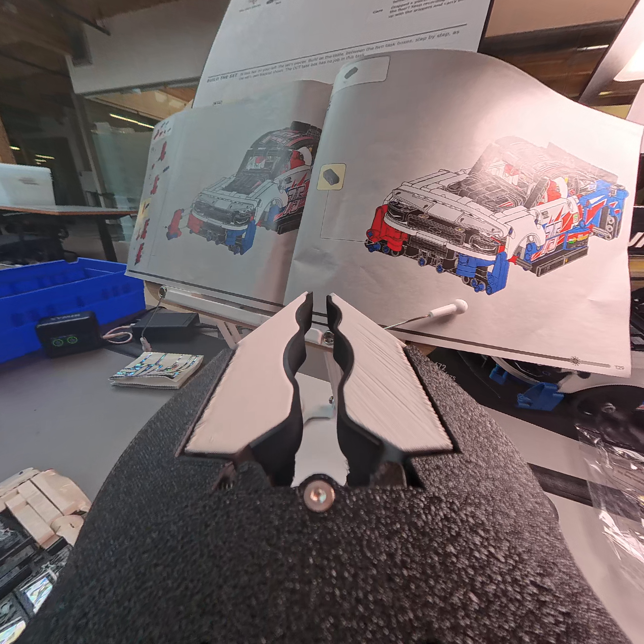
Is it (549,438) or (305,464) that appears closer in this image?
(305,464)

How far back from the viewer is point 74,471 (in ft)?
0.89

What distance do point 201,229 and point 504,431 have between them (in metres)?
0.42

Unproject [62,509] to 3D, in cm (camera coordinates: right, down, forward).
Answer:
(-18.5, 13.4, 19.2)

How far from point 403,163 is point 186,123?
25.0 centimetres

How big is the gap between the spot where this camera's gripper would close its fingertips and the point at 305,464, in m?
0.21

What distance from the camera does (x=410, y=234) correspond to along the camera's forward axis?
0.600 feet

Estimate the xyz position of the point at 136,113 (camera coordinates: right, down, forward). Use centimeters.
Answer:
(-308.0, -345.3, 448.3)

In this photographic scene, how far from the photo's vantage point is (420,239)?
18.2 cm

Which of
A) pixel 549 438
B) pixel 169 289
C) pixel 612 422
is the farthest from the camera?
pixel 549 438

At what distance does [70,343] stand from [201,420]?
54.6 centimetres

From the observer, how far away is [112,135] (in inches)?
186.56

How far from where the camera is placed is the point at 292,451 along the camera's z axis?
75mm

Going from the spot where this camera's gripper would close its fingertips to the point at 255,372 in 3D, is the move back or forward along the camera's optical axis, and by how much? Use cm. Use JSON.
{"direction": "back", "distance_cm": 6.8}

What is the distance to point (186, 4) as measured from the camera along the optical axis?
132.97 inches

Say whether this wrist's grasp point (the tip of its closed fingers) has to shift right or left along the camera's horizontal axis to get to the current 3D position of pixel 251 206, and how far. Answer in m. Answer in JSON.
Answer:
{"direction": "left", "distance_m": 0.062}

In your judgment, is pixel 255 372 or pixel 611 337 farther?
pixel 611 337

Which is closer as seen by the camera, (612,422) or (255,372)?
(255,372)

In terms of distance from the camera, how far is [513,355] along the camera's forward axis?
7.40 inches

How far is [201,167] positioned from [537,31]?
3.92 meters

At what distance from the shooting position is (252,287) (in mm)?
225

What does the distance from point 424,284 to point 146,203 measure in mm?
325

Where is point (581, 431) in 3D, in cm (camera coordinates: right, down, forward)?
(29.8, 12.6, 31.1)

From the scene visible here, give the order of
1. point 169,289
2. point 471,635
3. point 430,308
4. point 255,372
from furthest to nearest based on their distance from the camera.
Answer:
point 169,289, point 430,308, point 255,372, point 471,635

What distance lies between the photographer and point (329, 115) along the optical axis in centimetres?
20.6

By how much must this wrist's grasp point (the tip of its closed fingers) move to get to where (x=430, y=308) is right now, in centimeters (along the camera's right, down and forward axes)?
(7.4, 0.5, 3.1)
